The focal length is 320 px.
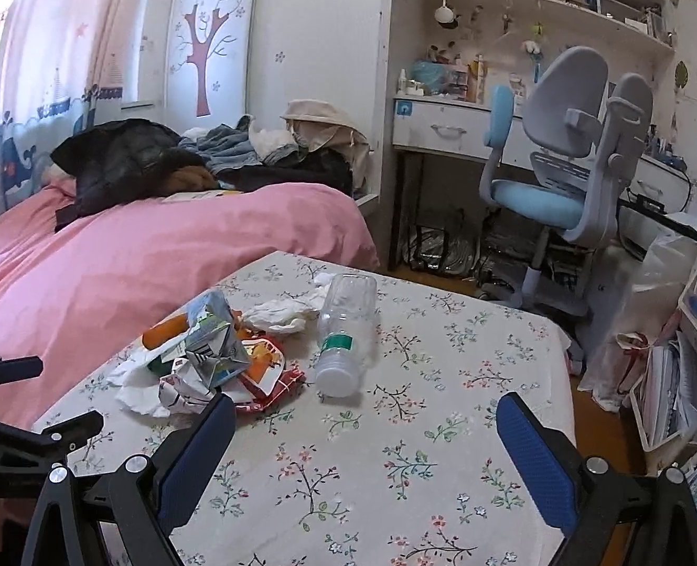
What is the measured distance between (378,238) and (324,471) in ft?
3.852

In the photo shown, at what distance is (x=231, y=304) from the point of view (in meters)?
0.436

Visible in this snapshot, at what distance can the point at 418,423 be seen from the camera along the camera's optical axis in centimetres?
27.2

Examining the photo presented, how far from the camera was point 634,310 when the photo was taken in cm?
63.0

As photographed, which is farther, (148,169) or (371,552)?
(148,169)

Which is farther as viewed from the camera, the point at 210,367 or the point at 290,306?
the point at 290,306

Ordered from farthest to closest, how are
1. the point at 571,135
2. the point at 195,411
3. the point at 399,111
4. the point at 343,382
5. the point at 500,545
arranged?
the point at 399,111 → the point at 571,135 → the point at 343,382 → the point at 195,411 → the point at 500,545

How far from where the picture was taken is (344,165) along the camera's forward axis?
1.109 m

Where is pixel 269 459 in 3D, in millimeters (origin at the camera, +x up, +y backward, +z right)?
(-144, -233, -67)

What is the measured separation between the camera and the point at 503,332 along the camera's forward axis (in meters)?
0.396

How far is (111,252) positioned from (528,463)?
2.063 ft

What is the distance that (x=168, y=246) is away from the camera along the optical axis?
49.3 cm

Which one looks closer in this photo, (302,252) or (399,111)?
(302,252)

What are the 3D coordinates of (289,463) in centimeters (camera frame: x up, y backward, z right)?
(-14.5, -23.1, -5.0)

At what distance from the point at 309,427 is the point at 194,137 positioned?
1.310 m

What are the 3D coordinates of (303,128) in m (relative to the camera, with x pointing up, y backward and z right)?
(0.576, -1.103, -0.172)

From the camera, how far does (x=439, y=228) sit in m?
1.471

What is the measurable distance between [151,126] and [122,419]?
1240 millimetres

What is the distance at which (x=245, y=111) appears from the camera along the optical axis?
4.212 ft

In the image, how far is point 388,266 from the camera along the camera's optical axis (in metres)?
1.491

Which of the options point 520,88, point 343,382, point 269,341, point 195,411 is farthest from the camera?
point 520,88

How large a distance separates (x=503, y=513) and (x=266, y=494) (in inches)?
7.26

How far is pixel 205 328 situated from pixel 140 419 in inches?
5.15
